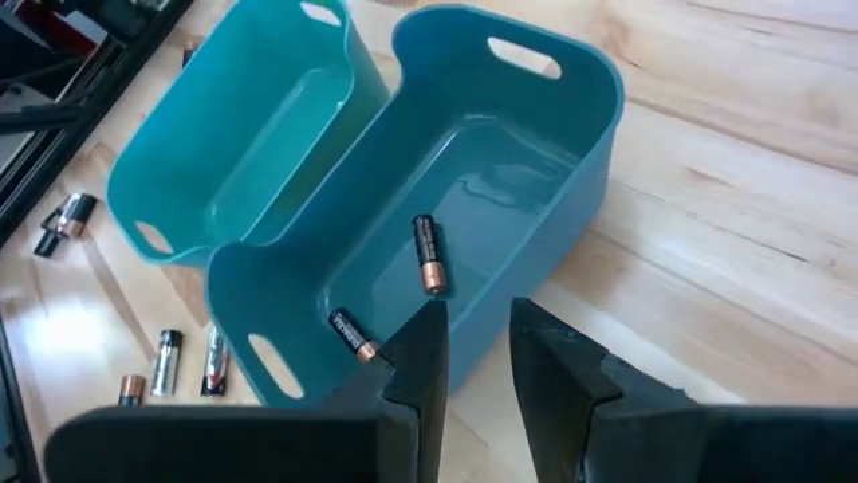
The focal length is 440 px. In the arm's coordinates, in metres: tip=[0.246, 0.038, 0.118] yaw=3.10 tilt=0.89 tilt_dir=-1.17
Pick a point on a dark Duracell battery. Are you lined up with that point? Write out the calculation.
Dark Duracell battery: at (426, 242)
Spot straight below the gripper: (575, 377)
Gap right in the picture ≈ -0.072 m
Gap up in the picture ≈ 0.079 m
Picture right, in the arm's axes = (cos(yaw), sin(yaw)) = (cos(3.10), sin(3.10)) = (-0.999, 0.042)
Picture up, in the arm's axes = (-sin(yaw), cos(yaw)) = (-0.042, -0.999)
Move = gap right × picture right + gap up × picture up = -0.072 × (-0.999, 0.042) + 0.079 × (-0.042, -0.999) = (0.069, -0.082) m
Goal = tip + move = (0.246, 0.038) + (0.069, -0.082) = (0.315, -0.044) m
Distance to move = √(0.069² + (-0.082)²) = 0.107 m
Lined up (within 0.02 m)? 0.107 ≥ 0.02, so no
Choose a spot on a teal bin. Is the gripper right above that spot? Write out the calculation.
Teal bin: at (275, 98)
Spot straight below the gripper: (575, 377)
Gap right in the picture ≈ -0.218 m
Gap up in the picture ≈ 0.244 m
Picture right, in the arm's axes = (cos(yaw), sin(yaw)) = (cos(3.10), sin(3.10)) = (-0.999, 0.042)
Picture up, in the arm's axes = (-sin(yaw), cos(yaw)) = (-0.042, -0.999)
Move = gap right × picture right + gap up × picture up = -0.218 × (-0.999, 0.042) + 0.244 × (-0.042, -0.999) = (0.208, -0.253) m
Goal = tip + move = (0.246, 0.038) + (0.208, -0.253) = (0.454, -0.215) m
Distance to move = √(0.208² + (-0.253)²) = 0.328 m
Lined up (within 0.02 m)? 0.328 ≥ 0.02, so no
